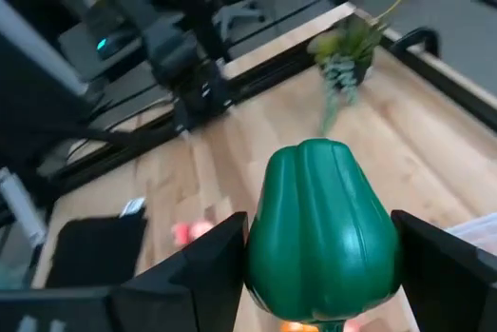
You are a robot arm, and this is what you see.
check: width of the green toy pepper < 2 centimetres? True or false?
false
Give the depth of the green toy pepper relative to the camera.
8.0 centimetres
